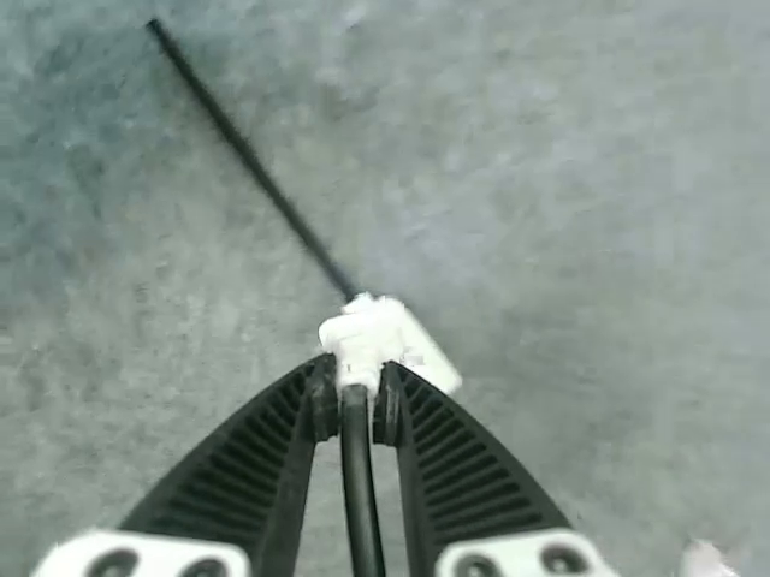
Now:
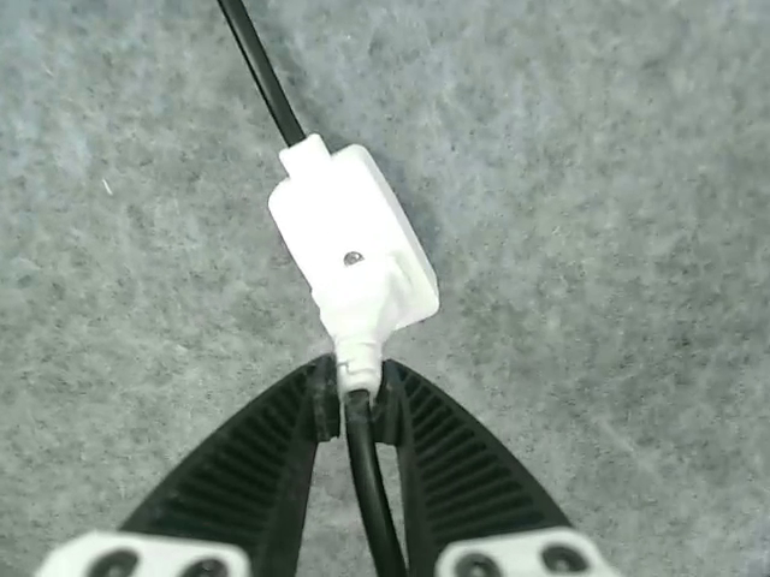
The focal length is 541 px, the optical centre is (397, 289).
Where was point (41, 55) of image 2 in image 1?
[220, 261]
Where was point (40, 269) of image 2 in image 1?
[182, 396]
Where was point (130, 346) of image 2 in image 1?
hidden
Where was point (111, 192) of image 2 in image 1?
[246, 343]
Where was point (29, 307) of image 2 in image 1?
[165, 424]
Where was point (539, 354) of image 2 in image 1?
[509, 439]
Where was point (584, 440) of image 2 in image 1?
hidden
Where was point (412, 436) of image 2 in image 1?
on the gripper
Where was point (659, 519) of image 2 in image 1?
hidden
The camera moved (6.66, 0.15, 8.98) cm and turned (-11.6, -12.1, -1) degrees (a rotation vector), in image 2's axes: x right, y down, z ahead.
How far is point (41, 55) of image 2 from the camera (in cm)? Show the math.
Same point in image 1: (220, 261)
Lens distortion: small
Corrected for the turn = (220, 261) rotated by (11.6, 12.1, 1) degrees = (338, 150)
Shift in x = 338 - 41 = 297 px
Pixels from centre = 338 - 397 = -59 px
Depth = (focal length * move right - pixels from centre * move ahead) / shift = (541 * 6.66 - (-59) * 8.98) / 297 = (3603.06 - (-529.82)) / 297 = 4132.88 / 297 = 13.9 cm
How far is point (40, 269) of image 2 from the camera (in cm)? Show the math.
Same point in image 1: (182, 396)
Lens distortion: small
Corrected for the turn = (182, 396) rotated by (11.6, 12.1, 1) degrees = (308, 279)
Shift in x = 308 - 40 = 268 px
Pixels from centre = 308 - 397 = -89 px
Depth = (focal length * move right - pixels from centre * move ahead) / shift = (541 * 6.66 - (-89) * 8.98) / 268 = (3603.06 - (-799.22)) / 268 = 4402.28 / 268 = 16.4 cm
